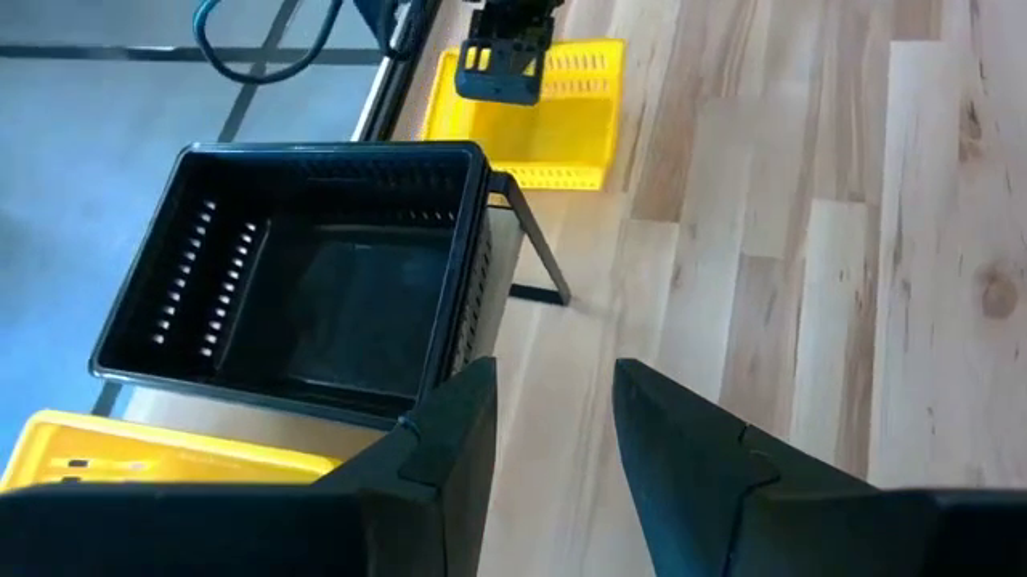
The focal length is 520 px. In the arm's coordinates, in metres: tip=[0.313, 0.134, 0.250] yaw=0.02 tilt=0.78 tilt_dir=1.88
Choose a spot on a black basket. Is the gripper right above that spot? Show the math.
Black basket: at (305, 297)
Spot straight below the gripper: (643, 468)
Offset right in the picture ≈ -0.156 m
Offset up in the picture ≈ 0.078 m
Picture right, in the arm's axes = (cos(yaw), sin(yaw)) = (cos(0.02), sin(0.02)) = (1.000, 0.020)
Picture up, in the arm's axes = (-sin(yaw), cos(yaw)) = (-0.020, 1.000)
Move = offset right * picture right + offset up * picture up = -0.156 * (1.000, 0.020) + 0.078 * (-0.020, 1.000) = (-0.158, 0.075) m
New position = tip + move = (0.313, 0.134) + (-0.158, 0.075) = (0.155, 0.209) m
Length of the move = sqrt((-0.158)^2 + 0.075^2) = 0.175 m
Lined up (within 0.02 m)? 0.175 >= 0.02, so no
